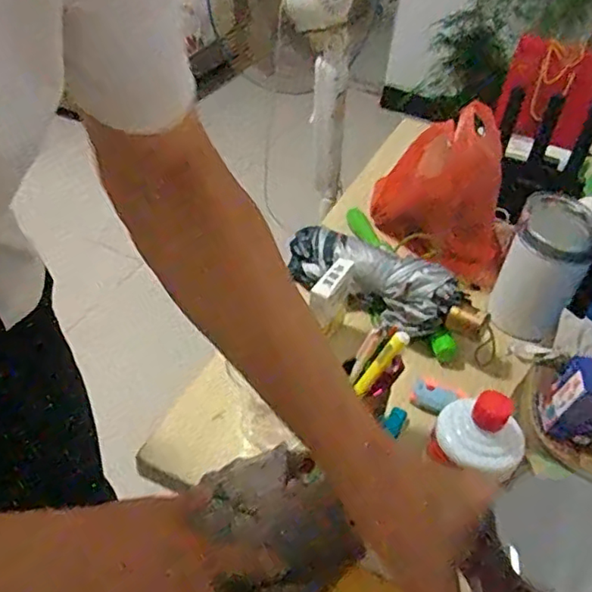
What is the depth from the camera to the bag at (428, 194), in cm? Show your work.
Edge pixels: (473, 100), (473, 286)
Real span across the view ≈ 27.7 cm
Span in pixels = 286 - 100 = 186 px
Focal length ≈ 590 px
Depth = focal length · real span / span in pixels = 590 · 27.7 / 186 = 87.9 cm
